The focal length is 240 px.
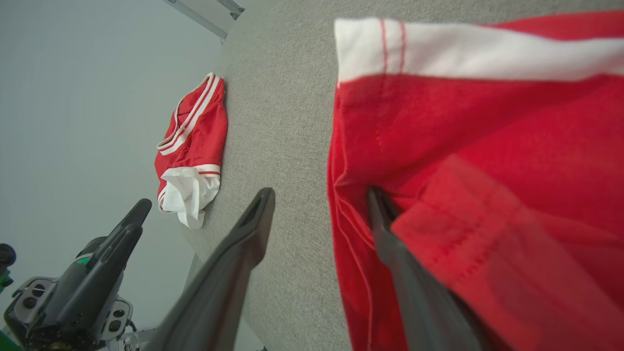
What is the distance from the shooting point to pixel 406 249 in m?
0.075

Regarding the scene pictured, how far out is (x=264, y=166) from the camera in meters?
0.247

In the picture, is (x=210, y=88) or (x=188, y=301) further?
(x=210, y=88)

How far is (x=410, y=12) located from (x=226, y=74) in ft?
1.036

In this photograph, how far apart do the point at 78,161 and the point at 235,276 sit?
0.789 meters

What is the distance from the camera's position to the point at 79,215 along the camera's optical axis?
60.1cm

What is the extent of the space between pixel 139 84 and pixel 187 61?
162 mm

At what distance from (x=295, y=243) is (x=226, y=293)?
13.1cm

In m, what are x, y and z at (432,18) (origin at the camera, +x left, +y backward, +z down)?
(-0.078, -0.153, -0.101)

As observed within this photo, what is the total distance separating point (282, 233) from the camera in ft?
0.676

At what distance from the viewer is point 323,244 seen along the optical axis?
0.568ft

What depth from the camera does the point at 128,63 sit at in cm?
66.1

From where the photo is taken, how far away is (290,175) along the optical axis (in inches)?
8.38

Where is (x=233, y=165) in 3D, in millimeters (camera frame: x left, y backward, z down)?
(96, -297, -9)

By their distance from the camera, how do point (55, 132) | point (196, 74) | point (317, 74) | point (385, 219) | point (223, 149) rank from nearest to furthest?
point (385, 219) < point (317, 74) < point (223, 149) < point (55, 132) < point (196, 74)

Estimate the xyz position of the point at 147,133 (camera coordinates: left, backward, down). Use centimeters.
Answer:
(48.3, -69.6, -11.8)

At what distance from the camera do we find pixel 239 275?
71 mm

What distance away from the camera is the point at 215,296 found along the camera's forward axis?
6.2cm

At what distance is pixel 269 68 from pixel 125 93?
0.608 meters

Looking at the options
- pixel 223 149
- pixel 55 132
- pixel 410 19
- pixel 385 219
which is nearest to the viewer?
pixel 385 219

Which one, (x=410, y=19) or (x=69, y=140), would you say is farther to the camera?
(x=69, y=140)

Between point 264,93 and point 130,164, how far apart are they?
23.90 inches

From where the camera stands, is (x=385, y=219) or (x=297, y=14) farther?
(x=297, y=14)
